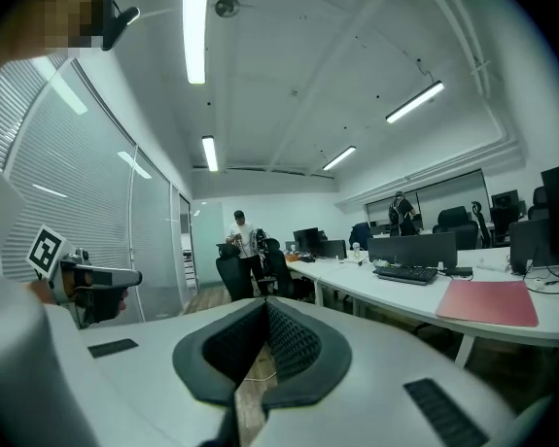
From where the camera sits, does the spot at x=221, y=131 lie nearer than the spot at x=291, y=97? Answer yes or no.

No.

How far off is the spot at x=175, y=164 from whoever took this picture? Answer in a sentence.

The camera sees the spot at x=175, y=164 at a depth of 8.2 feet.

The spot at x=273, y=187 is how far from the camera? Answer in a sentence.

The distance between the lens and the spot at x=273, y=187 is 15.4 feet.

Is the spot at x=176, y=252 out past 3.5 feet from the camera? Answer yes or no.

Yes.

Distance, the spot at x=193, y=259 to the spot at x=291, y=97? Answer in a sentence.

The vector from the spot at x=193, y=259 to the spot at x=291, y=97 has a length of 14.0 feet.

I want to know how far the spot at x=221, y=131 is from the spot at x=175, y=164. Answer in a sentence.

Measured in 3D, the distance from the spot at x=221, y=131 to the spot at x=175, y=164 is 3.9 feet.

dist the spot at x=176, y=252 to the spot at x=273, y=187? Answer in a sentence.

distance from the spot at x=176, y=252 to the spot at x=273, y=187 is roughly 11.2 feet

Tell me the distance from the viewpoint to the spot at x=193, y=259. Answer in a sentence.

The spot at x=193, y=259 has a depth from the camera of 11.2 feet.

